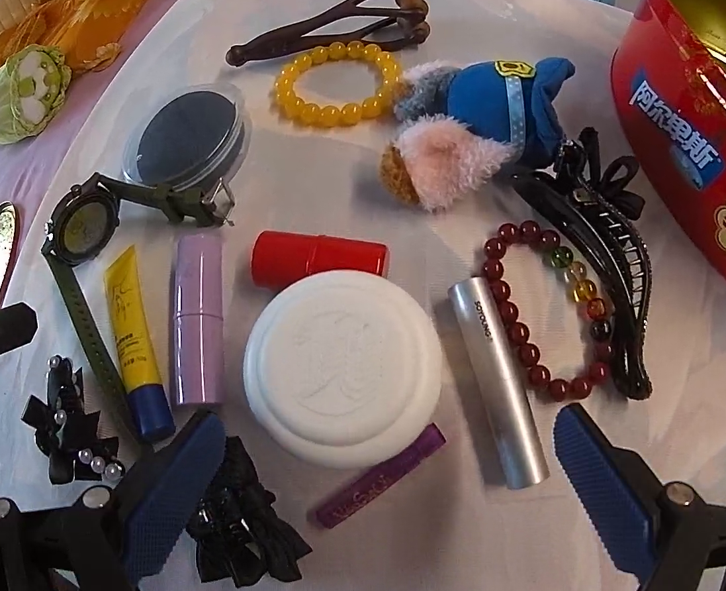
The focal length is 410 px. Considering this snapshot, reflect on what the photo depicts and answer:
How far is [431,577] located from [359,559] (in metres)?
0.030

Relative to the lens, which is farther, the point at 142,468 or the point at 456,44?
the point at 456,44

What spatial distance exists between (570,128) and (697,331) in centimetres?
13.1

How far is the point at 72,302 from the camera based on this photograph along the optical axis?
16.7cm

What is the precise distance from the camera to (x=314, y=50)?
0.222m

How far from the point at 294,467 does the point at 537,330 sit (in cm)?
11.7

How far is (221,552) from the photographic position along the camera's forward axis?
0.418 feet

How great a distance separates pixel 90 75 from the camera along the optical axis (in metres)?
0.630

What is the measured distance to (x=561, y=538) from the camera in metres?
0.131

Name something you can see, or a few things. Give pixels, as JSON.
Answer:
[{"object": "dark red beaded bracelet", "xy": [553, 311]}]

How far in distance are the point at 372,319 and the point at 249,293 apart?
8.9 centimetres

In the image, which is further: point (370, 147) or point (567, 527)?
point (370, 147)

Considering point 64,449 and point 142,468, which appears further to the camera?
point 64,449

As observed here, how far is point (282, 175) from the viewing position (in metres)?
0.200

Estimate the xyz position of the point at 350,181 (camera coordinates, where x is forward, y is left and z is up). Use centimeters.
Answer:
(19.4, 0.7, 5.6)

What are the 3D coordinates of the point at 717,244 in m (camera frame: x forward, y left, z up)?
(0.148, -0.181, 0.027)

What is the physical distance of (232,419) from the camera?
0.163m

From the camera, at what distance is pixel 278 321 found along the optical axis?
11.4 cm
